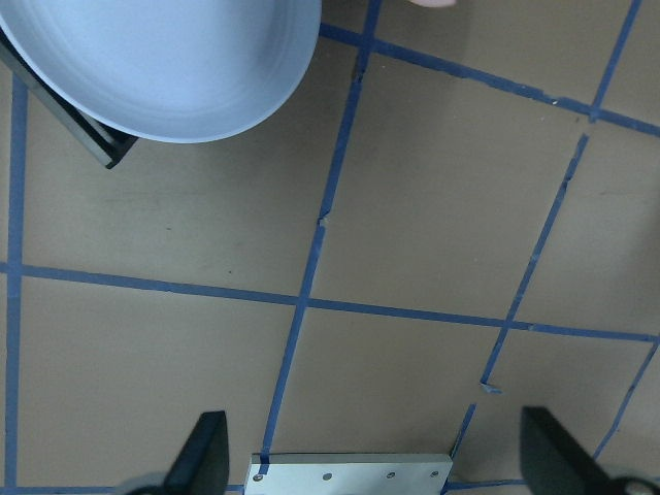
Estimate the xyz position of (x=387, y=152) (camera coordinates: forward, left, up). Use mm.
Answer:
(427, -43, 83)

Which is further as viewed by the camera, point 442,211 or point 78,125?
point 442,211

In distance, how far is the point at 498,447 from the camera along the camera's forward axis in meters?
0.649

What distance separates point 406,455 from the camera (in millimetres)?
593

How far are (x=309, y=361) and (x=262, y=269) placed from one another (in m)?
0.120

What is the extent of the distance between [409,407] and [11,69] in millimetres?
496

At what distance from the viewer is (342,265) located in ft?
1.522

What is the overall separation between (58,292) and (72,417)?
13.6 centimetres

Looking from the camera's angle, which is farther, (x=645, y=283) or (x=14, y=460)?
(x=645, y=283)

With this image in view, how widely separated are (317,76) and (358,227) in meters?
0.140

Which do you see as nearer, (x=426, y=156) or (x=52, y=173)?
(x=52, y=173)

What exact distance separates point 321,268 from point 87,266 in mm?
201

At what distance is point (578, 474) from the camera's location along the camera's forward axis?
0.105 meters

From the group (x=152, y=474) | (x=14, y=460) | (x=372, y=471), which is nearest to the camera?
(x=14, y=460)

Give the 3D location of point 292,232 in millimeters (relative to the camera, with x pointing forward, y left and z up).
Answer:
(436, 42, 12)

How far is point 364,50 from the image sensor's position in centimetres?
38.3

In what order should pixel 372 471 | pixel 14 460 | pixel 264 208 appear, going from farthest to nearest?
pixel 372 471
pixel 14 460
pixel 264 208

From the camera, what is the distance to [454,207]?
47.0cm

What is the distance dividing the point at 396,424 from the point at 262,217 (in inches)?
12.35

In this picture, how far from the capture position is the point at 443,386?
56.9 cm

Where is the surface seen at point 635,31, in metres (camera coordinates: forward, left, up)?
(0.438, -0.272, 0.196)

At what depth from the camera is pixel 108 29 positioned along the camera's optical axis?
1.036 feet

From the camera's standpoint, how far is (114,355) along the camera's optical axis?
0.439 m
